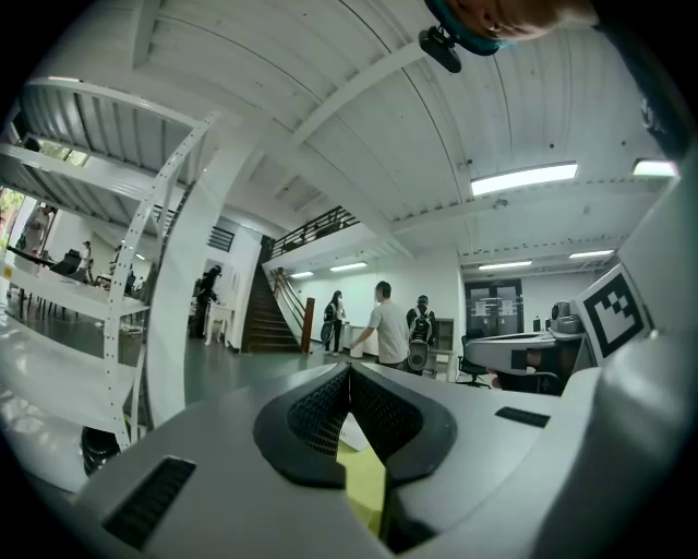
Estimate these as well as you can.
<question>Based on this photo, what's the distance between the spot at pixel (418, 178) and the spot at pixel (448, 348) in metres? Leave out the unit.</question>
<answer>2.97</answer>
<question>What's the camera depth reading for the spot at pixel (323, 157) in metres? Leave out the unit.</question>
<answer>1.70</answer>
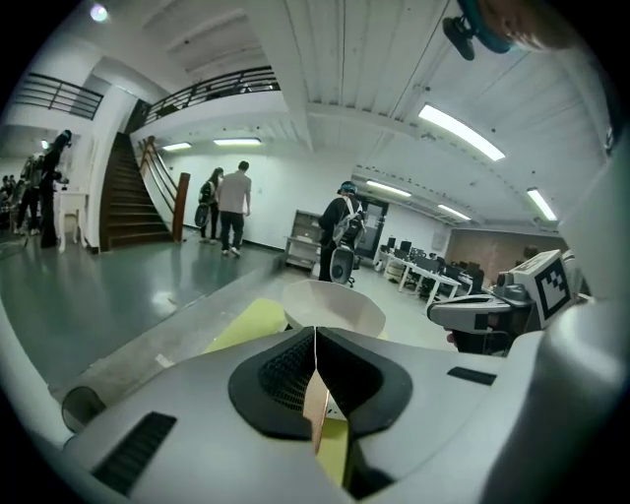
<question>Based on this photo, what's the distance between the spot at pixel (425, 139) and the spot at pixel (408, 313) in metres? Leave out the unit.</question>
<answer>2.75</answer>
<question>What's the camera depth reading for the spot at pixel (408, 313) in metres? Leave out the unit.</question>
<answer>2.33</answer>
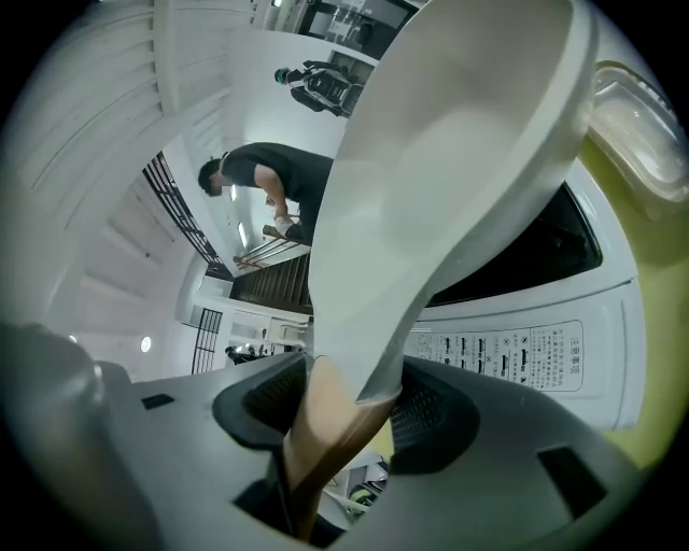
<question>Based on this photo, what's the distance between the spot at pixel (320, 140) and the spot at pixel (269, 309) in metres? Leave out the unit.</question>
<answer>3.14</answer>
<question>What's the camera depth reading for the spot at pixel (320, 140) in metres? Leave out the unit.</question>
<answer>2.40</answer>
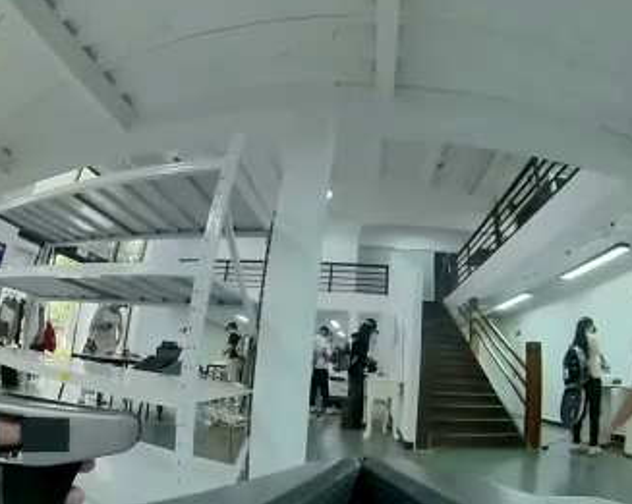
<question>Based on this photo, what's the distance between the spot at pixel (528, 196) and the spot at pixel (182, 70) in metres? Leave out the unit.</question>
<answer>4.40</answer>
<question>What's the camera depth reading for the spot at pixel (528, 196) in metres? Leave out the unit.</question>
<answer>3.69</answer>
